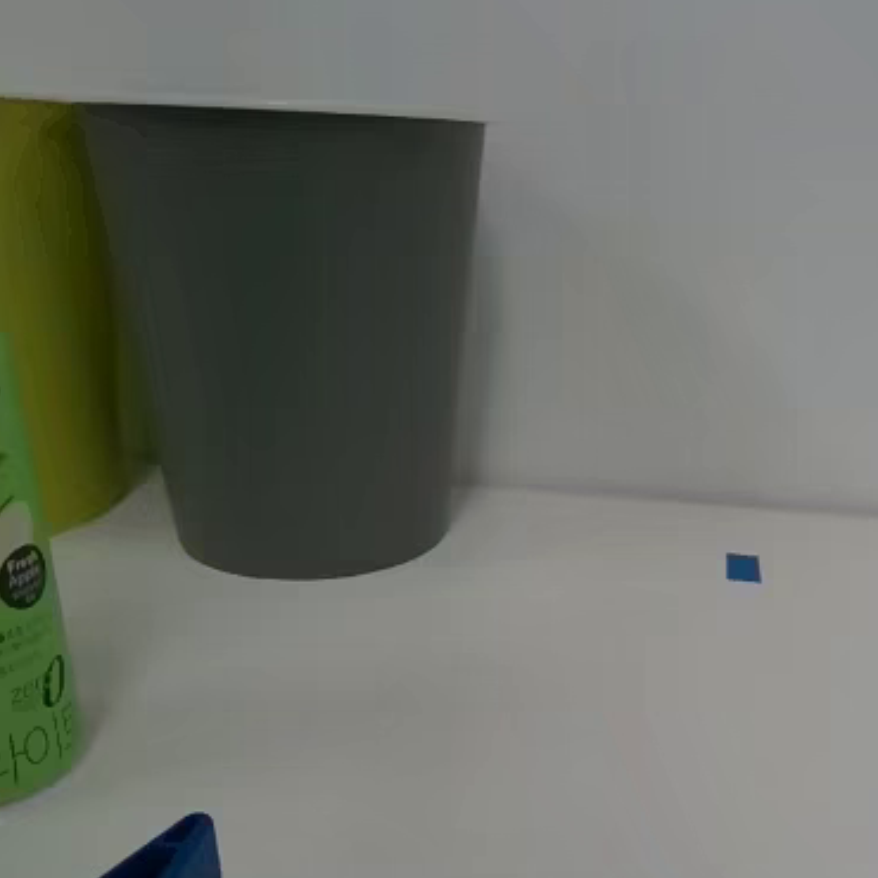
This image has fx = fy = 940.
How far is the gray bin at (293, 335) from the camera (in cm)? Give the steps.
Real size ≈ 23.0 cm
Opposite edges: (260, 578), (280, 109)
Apparent size = √((280 - 260)² + (578 - 109)²) = 469 px
Distance from the camera = focal length · real size / apparent size = 940 · 23.0 / 469 = 46.1 cm
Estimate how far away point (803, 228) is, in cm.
56.9
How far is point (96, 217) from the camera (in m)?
0.50
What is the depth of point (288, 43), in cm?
54.4
